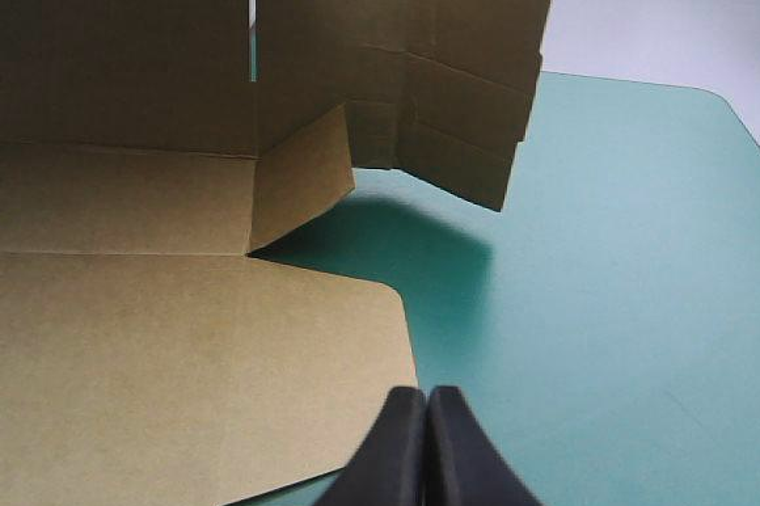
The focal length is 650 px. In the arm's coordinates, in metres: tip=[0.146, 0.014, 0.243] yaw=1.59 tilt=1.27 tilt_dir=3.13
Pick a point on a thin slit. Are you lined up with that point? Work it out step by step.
Thin slit: pixel (282, 490)
Going straight down, the gripper lands: below the image
Offset right in the image ≈ -0.043 m
Offset up in the image ≈ 0.082 m
Image right, in the arm's axes = (cos(yaw), sin(yaw)) = (cos(1.59), sin(1.59)) = (-0.019, 1.000)
Image up, in the arm's axes = (-sin(yaw), cos(yaw)) = (-1.000, -0.019)
Move = offset right * image right + offset up * image up = -0.043 * (-0.019, 1.000) + 0.082 * (-1.000, -0.019) = (-0.081, -0.045) m
Target = tip + move = (0.146, 0.014) + (-0.081, -0.045) = (0.065, -0.031) m
Distance to move = sqrt((-0.081)^2 + (-0.045)^2) = 0.093 m
Lined up (within 0.02 m)? 0.093 >= 0.02, so no
